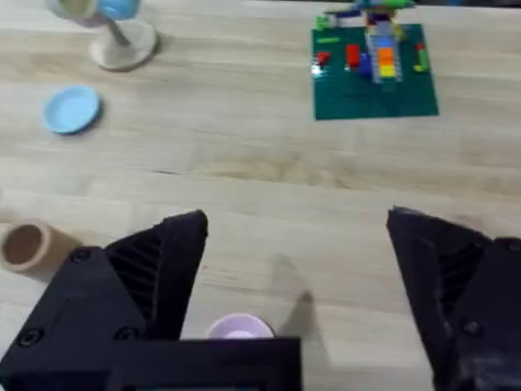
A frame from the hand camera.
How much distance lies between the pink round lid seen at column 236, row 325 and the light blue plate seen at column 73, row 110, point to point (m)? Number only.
0.38
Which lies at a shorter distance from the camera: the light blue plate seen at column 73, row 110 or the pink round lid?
pink round lid
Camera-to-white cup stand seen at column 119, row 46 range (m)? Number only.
0.59
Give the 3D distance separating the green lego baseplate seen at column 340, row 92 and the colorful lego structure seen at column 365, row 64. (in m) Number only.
0.05
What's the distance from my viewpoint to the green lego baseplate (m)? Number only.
0.54
